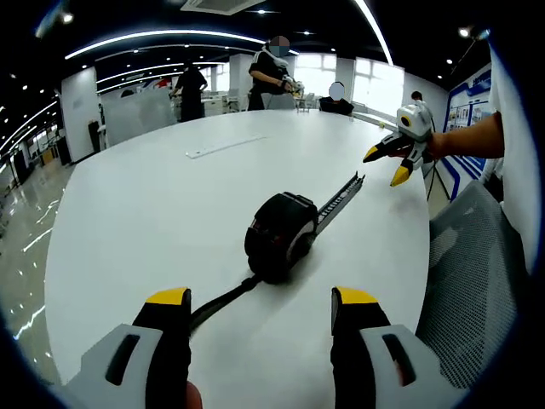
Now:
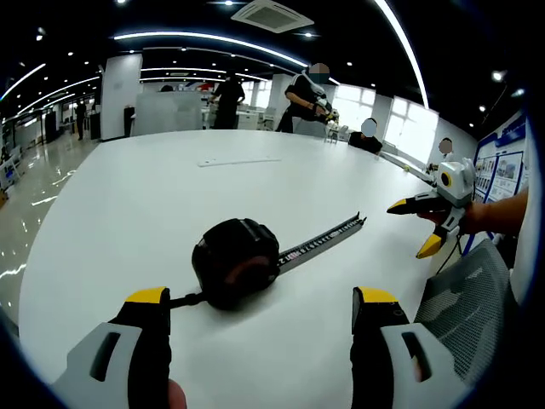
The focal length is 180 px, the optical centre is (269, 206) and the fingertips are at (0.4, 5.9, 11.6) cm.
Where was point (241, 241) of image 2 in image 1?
[293, 212]
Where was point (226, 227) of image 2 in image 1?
[275, 202]
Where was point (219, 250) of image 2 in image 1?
[275, 226]
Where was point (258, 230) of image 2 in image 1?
[301, 199]
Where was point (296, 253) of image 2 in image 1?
[320, 217]
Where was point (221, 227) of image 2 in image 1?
[271, 203]
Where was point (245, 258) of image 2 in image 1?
[300, 226]
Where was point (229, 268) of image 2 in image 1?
[289, 240]
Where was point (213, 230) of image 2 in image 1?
[263, 208]
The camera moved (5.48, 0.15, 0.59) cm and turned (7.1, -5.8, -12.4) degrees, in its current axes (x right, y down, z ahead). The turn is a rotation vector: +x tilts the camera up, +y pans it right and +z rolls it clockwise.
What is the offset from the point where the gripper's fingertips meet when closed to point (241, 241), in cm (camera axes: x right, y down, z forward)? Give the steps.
In image 1: (293, 212)
Lens distortion: small
Without the rotation = (293, 212) rotated by (-7.1, 5.8, 12.4) degrees = (308, 242)
Disparity in x = 308 - 241 = 67 px
Pixels from centre = 308 - 269 = 39 px
Depth = (focal length * move right - pixels from centre * move ahead) / disparity = (180 * 5.48 - 39 * 0.59) / 67 = (986.4 - 23.01) / 67 = 963.39 / 67 = 14.4 cm
Right of the camera = (x - centre x) * depth / focal length = (241 - 269) * 14.4 / 180 = -2.2 cm
Down from the camera = (y - centre y) * depth / focal length = (241 - 206) * 14.4 / 180 = 2.8 cm
From the fingertips = (right, down, depth) - fingertips = (-2.2, 2.8, 14.4) - (0.4, 5.9, 11.6) = (-2.6, -3.1, 2.8) cm
Between the fingers? no
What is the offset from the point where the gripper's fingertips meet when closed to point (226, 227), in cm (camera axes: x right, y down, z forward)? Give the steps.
In image 1: (275, 202)
Lens distortion: small
Without the rotation = (275, 202) rotated by (-7.1, 5.8, 12.4) degrees = (292, 228)
Disparity in x = 292 - 226 = 66 px
Pixels from centre = 292 - 269 = 23 px
Depth = (focal length * move right - pixels from centre * move ahead) / disparity = (180 * 5.48 - 23 * 0.59) / 66 = (986.4 - 13.57) / 66 = 972.83 / 66 = 14.7 cm
Right of the camera = (x - centre x) * depth / focal length = (226 - 269) * 14.7 / 180 = -3.5 cm
Down from the camera = (y - centre y) * depth / focal length = (227 - 206) * 14.7 / 180 = 1.7 cm
From the fingertips = (right, down, depth) - fingertips = (-3.5, 1.7, 14.7) - (0.4, 5.9, 11.6) = (-3.9, -4.2, 3.1) cm
Between the fingers? no
